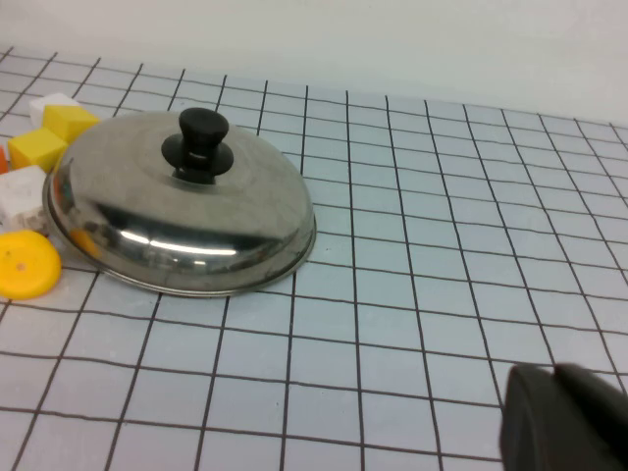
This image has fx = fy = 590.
[request] Could you check which is nearer to the camera, the lid at (x=182, y=202) or the point at (x=298, y=104)?
[reply] The lid at (x=182, y=202).
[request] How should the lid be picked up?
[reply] Grip it by its knob and lift straight up.
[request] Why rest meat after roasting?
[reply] So it keeps more of its juices.
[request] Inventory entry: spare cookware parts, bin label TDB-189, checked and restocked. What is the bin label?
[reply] TDB-189
[request] between the point at (x=280, y=392) and the point at (x=603, y=188) which is further from camera
[reply] The point at (x=603, y=188).
[request] Tell me the distance from the camera to the point at (x=195, y=250). Roughly is fine.
[reply] 42 cm.
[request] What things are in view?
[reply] A metal lid with a black knob, some yellow and white blocks, a round yellow object and a bit of something orange sit on a white surface with a black grid, with a dark gripper at the edge.
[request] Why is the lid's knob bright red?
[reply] The knob on the lid isn't red; it's black.
